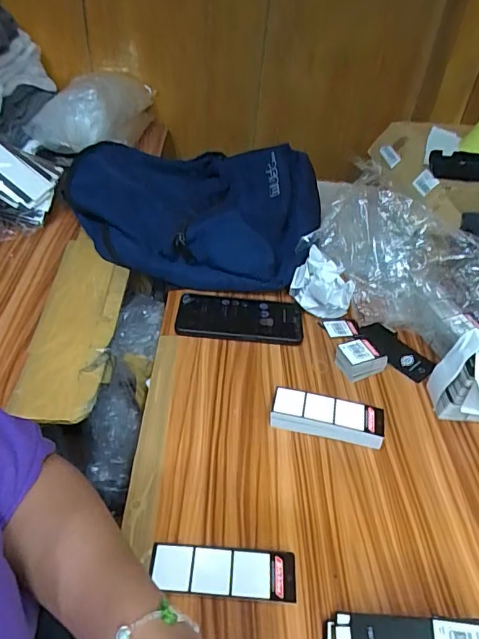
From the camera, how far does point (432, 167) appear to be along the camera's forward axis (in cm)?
69.9

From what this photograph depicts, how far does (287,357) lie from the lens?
0.587 m

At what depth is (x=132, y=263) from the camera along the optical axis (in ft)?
2.271

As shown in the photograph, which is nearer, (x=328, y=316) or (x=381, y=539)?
(x=381, y=539)

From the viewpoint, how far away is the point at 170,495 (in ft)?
1.417

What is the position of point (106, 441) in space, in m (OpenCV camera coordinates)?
(-0.192, 0.177, 0.650)

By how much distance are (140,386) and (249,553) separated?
30.5 cm

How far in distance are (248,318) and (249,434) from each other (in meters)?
0.179

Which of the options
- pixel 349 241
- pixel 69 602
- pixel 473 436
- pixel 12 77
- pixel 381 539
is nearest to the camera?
pixel 69 602

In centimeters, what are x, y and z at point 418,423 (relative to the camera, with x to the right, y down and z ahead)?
(20.5, 12.0, 51.7)

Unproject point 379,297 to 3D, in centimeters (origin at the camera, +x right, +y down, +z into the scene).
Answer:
(17.5, -2.7, 56.0)

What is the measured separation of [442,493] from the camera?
1.510ft

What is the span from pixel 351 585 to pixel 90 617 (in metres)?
0.231

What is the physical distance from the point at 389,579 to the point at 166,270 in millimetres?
458

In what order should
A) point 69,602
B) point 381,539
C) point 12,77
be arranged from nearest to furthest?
point 69,602, point 381,539, point 12,77

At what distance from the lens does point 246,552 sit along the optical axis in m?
0.388

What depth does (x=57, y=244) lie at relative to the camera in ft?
2.410

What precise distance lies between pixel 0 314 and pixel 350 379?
18.63 inches

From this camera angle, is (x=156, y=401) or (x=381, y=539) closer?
(x=381, y=539)

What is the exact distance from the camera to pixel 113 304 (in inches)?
24.96

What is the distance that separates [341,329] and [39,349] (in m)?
0.400

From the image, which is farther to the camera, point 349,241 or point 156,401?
point 349,241

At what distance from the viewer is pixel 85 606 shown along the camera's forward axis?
0.842 feet
